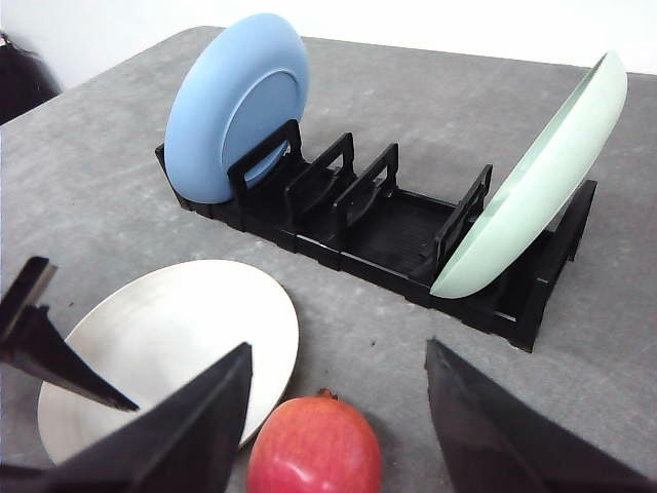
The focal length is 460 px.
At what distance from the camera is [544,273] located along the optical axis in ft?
0.99

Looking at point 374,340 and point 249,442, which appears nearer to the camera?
point 249,442

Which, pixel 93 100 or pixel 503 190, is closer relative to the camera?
pixel 503 190

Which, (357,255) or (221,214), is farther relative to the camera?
(221,214)

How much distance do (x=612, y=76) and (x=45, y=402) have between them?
44.6cm

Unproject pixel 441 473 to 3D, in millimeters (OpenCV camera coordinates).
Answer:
(66, 145, 296)

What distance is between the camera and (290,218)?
1.408 ft

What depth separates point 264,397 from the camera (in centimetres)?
33.6

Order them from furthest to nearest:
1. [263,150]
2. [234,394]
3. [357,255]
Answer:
[263,150] > [357,255] > [234,394]

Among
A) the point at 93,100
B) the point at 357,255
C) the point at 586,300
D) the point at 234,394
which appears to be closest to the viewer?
the point at 234,394

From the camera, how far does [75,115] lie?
2.473ft

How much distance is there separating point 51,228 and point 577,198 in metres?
0.55

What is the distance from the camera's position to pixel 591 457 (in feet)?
0.24

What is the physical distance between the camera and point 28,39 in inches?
54.54

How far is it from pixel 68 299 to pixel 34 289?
17.4 centimetres

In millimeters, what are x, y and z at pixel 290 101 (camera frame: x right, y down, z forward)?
(-48, -145, 469)

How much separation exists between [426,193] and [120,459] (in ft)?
1.47

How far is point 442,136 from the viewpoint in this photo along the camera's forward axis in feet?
1.85

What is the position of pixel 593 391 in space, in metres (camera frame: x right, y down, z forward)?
(0.175, 0.100, 0.319)

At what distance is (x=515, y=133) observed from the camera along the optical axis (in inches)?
21.55

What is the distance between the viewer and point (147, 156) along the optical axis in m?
0.63

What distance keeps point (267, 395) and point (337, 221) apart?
0.489ft

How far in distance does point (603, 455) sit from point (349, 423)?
7.95 inches
